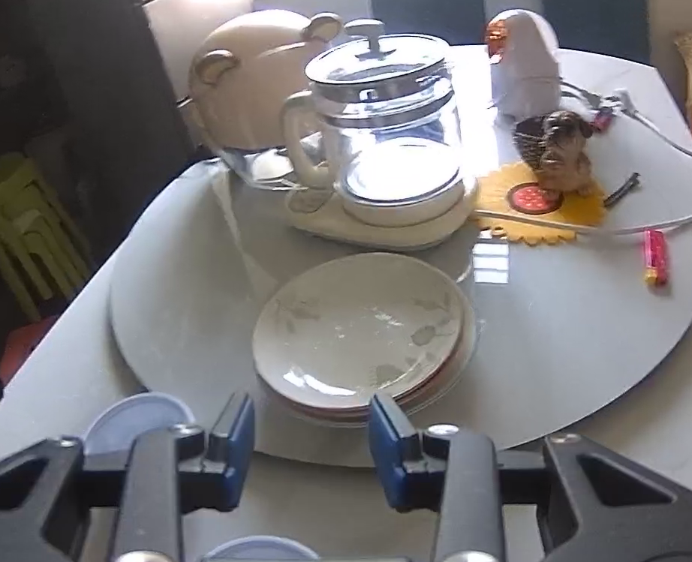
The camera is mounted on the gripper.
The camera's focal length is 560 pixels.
(1) Which one's nearer, point [30, 146] or point [209, 4]?
Solution: point [209, 4]
(2) does point [145, 166] sit closer to the lens than point [412, 384] does
Write 1 for yes and 0 for no.
Solution: 0
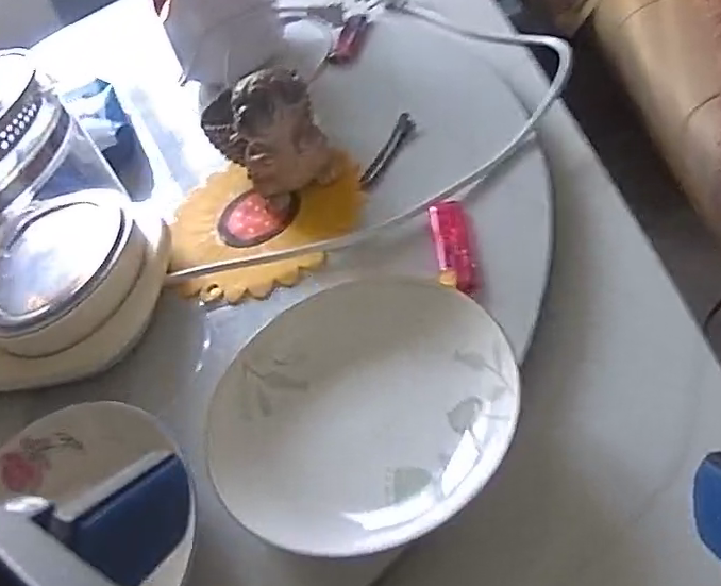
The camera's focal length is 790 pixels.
(3) Which one's nearer, point [519, 61] or point [84, 351]?
Solution: point [84, 351]
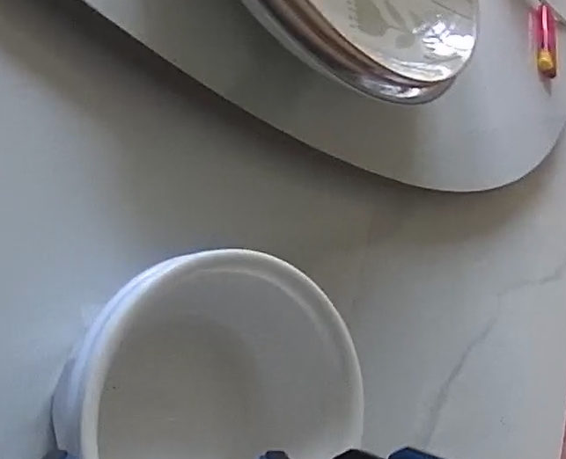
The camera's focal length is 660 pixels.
(4) Which one's nearer, point [61, 234] or point [463, 288]?
Solution: point [61, 234]
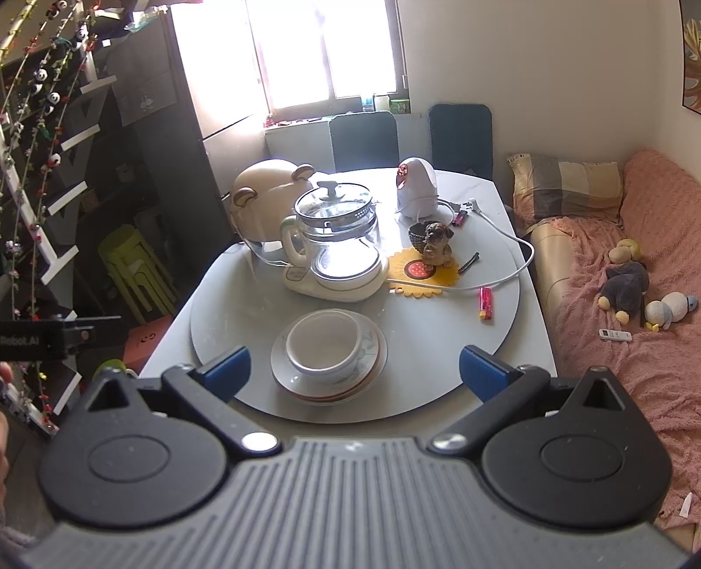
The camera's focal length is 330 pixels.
(5) Which one's nearer, point [195, 156] or point [491, 171]?
Solution: point [195, 156]
